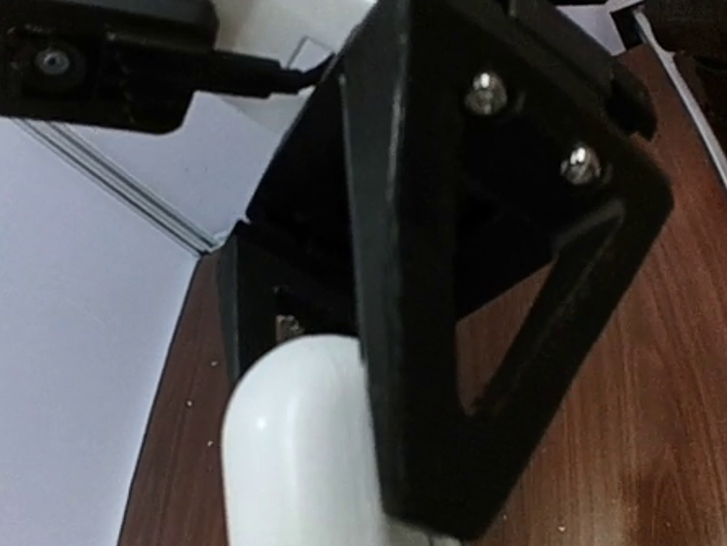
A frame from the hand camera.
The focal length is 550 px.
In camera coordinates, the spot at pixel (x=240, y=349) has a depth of 12.6cm.
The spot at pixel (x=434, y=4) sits 7.2cm from the camera.
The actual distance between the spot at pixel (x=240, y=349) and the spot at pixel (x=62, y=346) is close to 64.6cm.
